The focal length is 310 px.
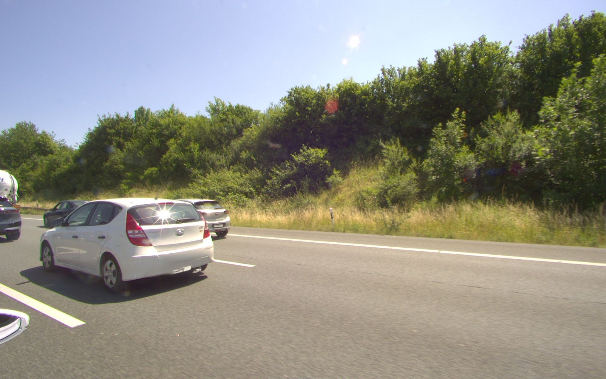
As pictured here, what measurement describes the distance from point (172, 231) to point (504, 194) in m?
16.1

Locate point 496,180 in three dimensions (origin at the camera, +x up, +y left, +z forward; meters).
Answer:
(0.77, -10.20, 16.34)

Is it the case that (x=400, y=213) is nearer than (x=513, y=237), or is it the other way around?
(x=513, y=237)

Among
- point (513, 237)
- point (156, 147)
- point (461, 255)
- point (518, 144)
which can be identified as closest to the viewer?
point (461, 255)

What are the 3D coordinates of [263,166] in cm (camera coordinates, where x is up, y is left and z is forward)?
(231, 332, 2585)

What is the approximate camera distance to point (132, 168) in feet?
127

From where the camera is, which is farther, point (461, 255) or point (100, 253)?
point (461, 255)

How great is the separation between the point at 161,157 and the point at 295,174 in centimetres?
2495

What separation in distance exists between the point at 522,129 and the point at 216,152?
83.5 ft

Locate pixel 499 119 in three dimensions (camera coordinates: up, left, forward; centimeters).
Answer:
(401, -1075, 1698)

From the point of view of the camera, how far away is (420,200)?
1701cm

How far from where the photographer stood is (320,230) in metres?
14.1

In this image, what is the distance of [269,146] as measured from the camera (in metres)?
28.4

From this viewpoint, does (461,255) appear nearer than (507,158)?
Yes

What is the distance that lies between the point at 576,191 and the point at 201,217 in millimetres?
14473

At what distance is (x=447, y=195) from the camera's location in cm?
1616

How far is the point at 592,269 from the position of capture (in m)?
6.29

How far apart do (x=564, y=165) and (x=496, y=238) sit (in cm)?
616

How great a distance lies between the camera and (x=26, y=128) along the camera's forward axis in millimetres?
58721

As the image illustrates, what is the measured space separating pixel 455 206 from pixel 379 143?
33.7ft

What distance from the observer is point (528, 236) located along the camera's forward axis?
1044cm

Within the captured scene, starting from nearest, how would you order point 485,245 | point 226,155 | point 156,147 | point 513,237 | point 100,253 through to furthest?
1. point 100,253
2. point 485,245
3. point 513,237
4. point 226,155
5. point 156,147

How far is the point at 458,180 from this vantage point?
52.3 feet
